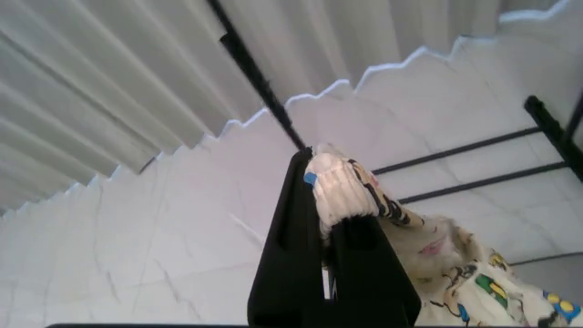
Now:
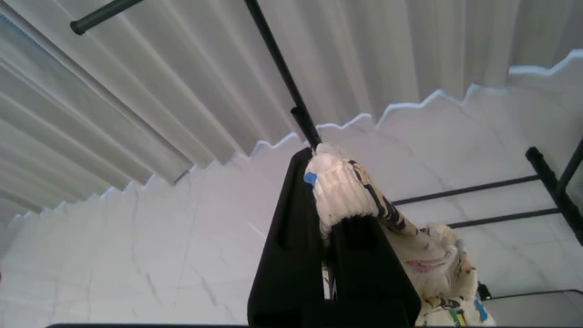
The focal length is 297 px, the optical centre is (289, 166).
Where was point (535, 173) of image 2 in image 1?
[535, 125]
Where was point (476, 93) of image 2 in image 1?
[464, 46]
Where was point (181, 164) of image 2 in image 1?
[147, 151]
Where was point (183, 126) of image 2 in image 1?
[140, 105]
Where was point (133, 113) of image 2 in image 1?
[82, 93]
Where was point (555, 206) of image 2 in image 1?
[561, 159]
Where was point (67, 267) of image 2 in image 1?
[26, 271]
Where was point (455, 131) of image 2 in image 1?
[442, 89]
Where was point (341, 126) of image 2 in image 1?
[315, 95]
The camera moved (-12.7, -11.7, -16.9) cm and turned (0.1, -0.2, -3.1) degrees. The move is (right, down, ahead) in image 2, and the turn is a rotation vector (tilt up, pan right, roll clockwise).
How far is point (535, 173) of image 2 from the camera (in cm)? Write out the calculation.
In image 1: (535, 125)
Lens distortion: small
With the camera's turn undone = (535, 125) rotated by (-0.1, 0.2, 3.1) degrees = (539, 139)
Shift in y = 139 - 173 = -34 px
Pixels from centre = 139 - 166 = -27 px
Depth = (focal length · move down - pixels from centre · move ahead) / shift = (297 · (-11.7) - (-27) · (-16.9)) / (-34) = (-3474.9 - 456.3) / (-34) = -3931.2 / (-34) = 115.6 cm
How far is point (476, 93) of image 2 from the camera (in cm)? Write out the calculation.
In image 1: (464, 46)
Lens distortion: small
With the camera's turn undone = (464, 46) rotated by (-0.1, 0.2, 3.1) degrees = (472, 56)
Shift in y = 56 - 93 = -37 px
Pixels from centre = 56 - 166 = -110 px
Depth = (focal length · move down - pixels from centre · move ahead) / shift = (297 · (-11.7) - (-110) · (-16.9)) / (-37) = (-3474.9 - 1859) / (-37) = -5333.9 / (-37) = 144.2 cm
